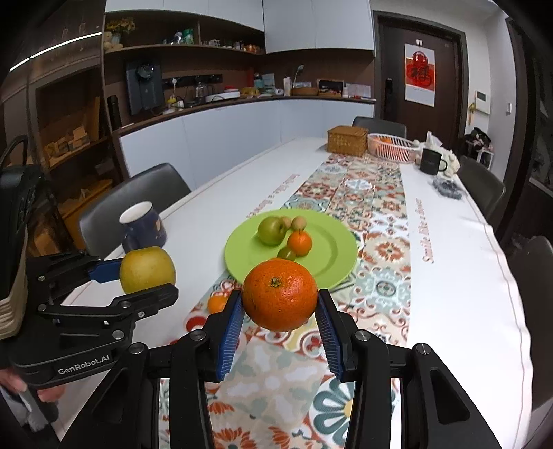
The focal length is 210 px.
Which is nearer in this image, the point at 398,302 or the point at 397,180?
the point at 398,302

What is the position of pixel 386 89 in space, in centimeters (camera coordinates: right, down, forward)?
(109.9, -153.1, 160.2)

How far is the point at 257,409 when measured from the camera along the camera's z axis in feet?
0.557

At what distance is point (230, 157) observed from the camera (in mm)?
1412

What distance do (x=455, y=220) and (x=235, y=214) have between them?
0.568m

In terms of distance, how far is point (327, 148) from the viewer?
860 millimetres

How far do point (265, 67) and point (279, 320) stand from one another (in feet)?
8.455

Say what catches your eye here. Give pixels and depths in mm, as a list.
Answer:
- small orange (216, 304): 255 mm
- pear (146, 269): 131 mm

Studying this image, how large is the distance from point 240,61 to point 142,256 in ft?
7.852

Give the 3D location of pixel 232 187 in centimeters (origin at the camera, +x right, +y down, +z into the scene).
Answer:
(-14.1, -15.0, 60.8)

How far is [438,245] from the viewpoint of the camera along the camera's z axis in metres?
0.353

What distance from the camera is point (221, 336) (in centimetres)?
7.4

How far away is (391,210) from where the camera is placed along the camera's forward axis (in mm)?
462

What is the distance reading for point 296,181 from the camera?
0.607 meters

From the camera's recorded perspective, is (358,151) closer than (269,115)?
Yes

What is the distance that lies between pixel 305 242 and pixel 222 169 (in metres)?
1.227

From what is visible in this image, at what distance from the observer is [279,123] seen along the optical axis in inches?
73.36
